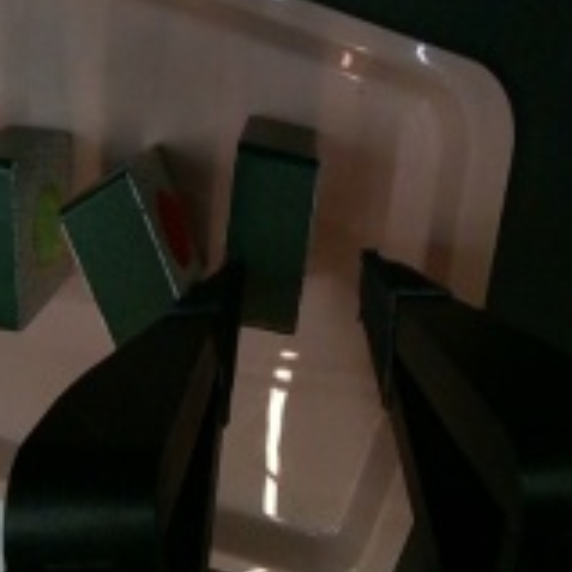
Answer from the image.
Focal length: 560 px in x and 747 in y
measured depth of the spot at (383,476)	19 cm
the spot at (59,426) depth	8 cm
viewer distance to the spot at (343,178)	17 cm
the spot at (286,375) range from camera	19 cm
nearer item, the spot at (401,19) vs the spot at (548,311)	The spot at (401,19)
depth reading for the spot at (397,116)	16 cm
